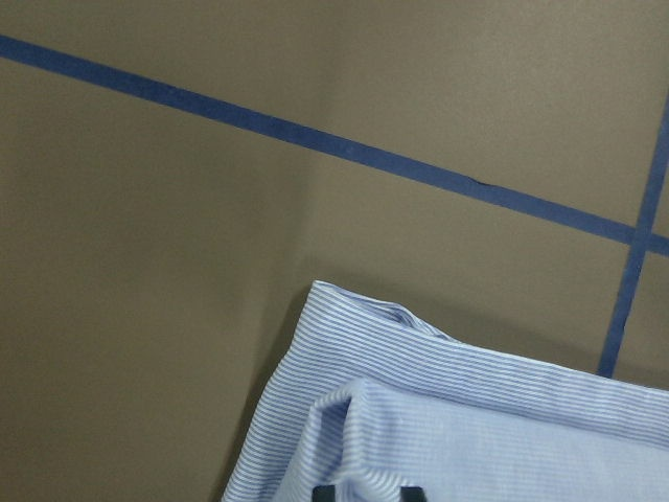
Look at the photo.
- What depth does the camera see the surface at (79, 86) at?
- 8.9 inches
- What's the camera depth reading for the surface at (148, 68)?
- 9.1 inches
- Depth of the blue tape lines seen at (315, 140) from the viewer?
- 9.5 inches
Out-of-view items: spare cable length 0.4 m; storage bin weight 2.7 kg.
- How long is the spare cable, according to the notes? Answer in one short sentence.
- The spare cable is 0.4 m long.
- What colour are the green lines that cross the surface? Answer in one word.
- Blue
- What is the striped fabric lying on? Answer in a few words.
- On a brown surface
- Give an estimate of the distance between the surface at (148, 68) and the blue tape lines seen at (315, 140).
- 3.4 inches
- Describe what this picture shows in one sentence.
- A folded piece of fine-striped, pale fabric lies on a brown surface crossed by dark blue lines.
